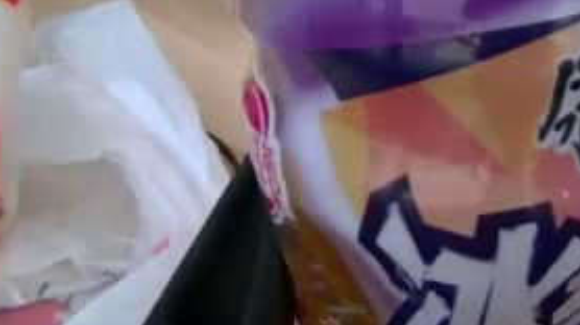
Input: Determine whether pixel column 570, row 315 is located at a distance greater than 10 cm from the camera.
Output: No.
Input: What distance separates pixel column 357, row 30 from pixel column 330, row 84?
Output: The distance is about 0.7 cm.
Input: What's the z-distance of pixel column 345, row 96 from the camera?
Output: It's about 6.6 cm away.
Input: Work out which of pixel column 357, row 30 and pixel column 330, row 303 is closer to the camera.
Output: Pixel column 357, row 30 is nearer the lens.
Input: What's the depth of pixel column 330, row 84 in this frame?
Output: 6.7 cm from the camera.
Input: From where this photo was taken, how far away is pixel column 357, row 151?
Output: It's about 6.9 cm away.
Input: What's the camera depth reading for pixel column 374, row 105?
Output: The depth is 6.5 cm.
